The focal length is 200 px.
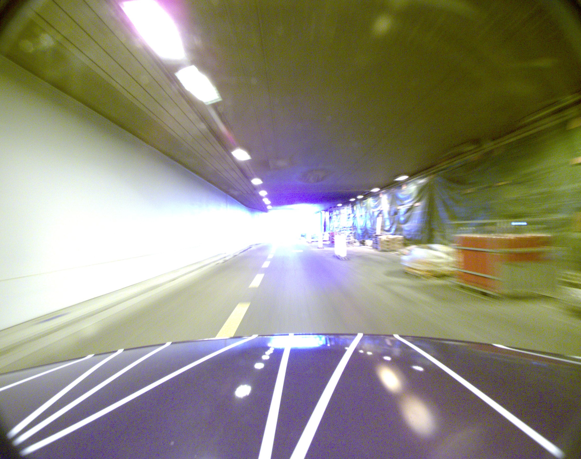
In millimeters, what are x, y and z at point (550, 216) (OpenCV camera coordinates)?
(7130, -425, 5613)

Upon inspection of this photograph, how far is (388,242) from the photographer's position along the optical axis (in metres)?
12.2

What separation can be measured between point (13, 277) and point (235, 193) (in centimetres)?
1163

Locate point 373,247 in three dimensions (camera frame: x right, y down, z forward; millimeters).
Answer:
(5876, 1136, 14709)

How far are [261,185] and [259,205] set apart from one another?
9.92 meters

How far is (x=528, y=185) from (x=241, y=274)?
9.75 m

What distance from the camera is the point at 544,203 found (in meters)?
5.75

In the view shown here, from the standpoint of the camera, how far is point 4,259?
10.6ft

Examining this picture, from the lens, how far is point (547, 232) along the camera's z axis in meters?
5.70

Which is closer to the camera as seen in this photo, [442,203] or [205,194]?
[442,203]

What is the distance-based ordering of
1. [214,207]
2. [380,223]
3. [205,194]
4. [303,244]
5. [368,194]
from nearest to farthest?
[205,194] < [214,207] < [380,223] < [368,194] < [303,244]

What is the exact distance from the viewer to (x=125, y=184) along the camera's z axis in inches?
222

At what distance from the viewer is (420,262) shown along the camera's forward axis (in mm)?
5894

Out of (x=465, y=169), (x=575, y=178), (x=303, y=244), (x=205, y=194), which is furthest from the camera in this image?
(x=303, y=244)

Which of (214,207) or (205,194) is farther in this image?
(214,207)

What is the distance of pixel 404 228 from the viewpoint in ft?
41.6

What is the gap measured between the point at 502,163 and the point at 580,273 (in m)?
3.77

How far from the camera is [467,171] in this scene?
8.16 metres

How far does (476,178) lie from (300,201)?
13955mm

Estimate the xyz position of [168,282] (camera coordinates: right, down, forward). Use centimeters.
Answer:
(-396, 165, 658)

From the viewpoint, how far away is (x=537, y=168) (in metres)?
5.92

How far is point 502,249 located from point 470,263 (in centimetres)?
73

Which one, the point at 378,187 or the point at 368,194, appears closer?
the point at 378,187
